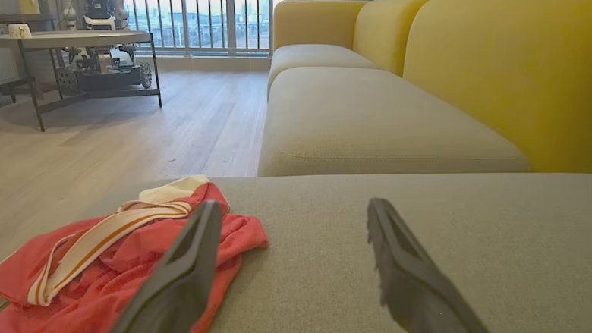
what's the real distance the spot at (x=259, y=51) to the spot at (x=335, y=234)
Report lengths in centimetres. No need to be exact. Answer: 393 centimetres
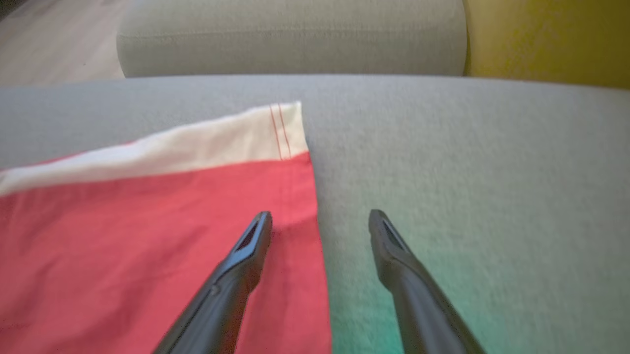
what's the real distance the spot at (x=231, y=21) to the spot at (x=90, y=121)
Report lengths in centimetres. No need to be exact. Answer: 23 centimetres
